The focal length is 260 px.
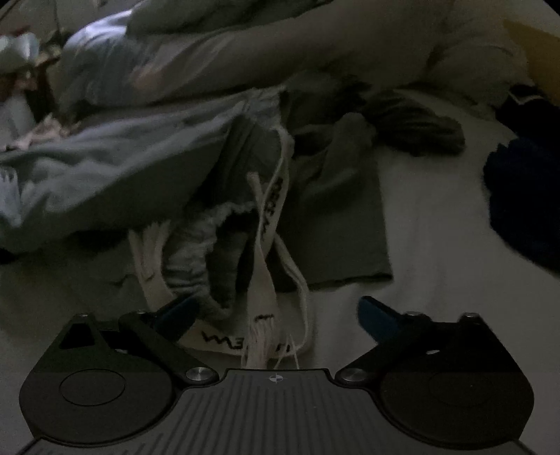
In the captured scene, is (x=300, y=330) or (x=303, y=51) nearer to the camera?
(x=300, y=330)

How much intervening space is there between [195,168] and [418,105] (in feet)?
1.029

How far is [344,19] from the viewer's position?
366mm

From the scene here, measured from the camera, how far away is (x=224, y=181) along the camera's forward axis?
0.660 ft

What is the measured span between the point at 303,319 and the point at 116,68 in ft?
2.291

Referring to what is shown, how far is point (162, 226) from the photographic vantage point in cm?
18.1

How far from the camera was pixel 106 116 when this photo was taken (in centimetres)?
51.7

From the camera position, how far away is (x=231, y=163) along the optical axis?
0.650 feet

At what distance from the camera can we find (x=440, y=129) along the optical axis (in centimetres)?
28.6

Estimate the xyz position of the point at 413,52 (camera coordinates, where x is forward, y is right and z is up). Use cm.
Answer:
(42.6, 30.6, 41.6)

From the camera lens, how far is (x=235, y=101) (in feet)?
1.075

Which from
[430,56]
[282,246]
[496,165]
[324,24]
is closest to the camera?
[282,246]

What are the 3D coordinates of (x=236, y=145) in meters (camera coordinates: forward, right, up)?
(0.197, -0.033, 0.071)

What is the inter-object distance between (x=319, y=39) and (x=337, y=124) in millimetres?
256

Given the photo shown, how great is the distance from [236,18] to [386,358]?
0.693 metres

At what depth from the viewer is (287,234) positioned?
0.212m

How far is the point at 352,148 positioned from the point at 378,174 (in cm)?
4.5

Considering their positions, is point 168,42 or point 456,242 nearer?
point 456,242

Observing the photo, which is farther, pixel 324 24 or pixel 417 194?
pixel 324 24

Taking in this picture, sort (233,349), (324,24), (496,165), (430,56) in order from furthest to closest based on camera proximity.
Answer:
(430,56)
(324,24)
(496,165)
(233,349)

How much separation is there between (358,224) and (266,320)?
0.118 meters

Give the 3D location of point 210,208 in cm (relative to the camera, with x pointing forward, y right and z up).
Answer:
(20.1, -5.4, 2.1)

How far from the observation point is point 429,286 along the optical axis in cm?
17.8
